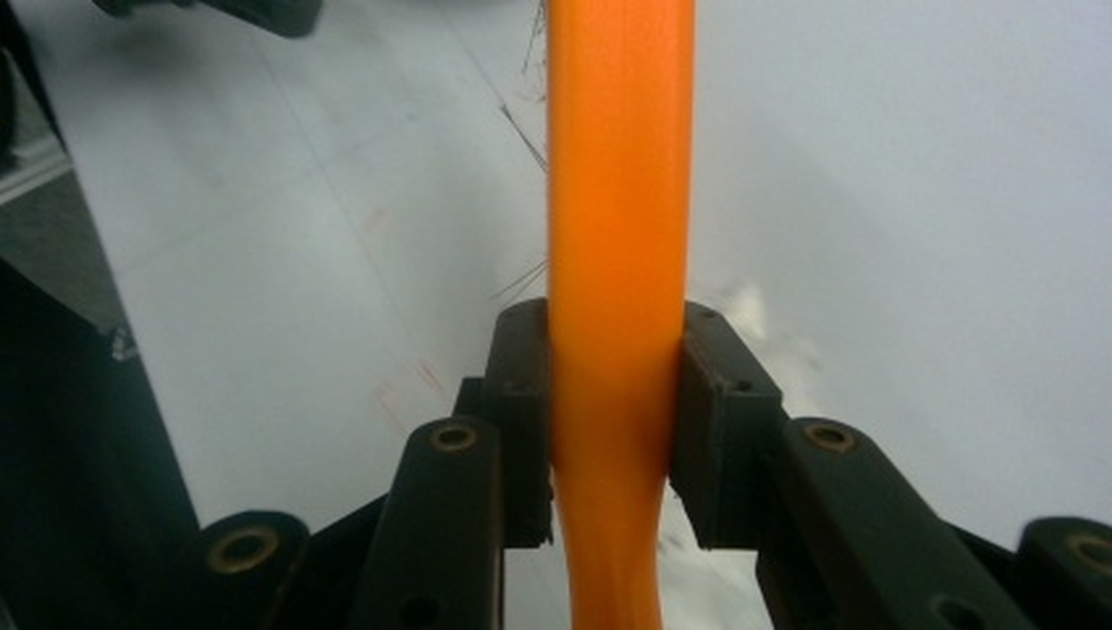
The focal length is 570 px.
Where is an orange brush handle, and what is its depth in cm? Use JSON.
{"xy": [620, 40], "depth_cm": 8.0}
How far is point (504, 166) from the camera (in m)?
0.266
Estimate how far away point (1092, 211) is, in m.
0.241
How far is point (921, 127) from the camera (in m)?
0.258
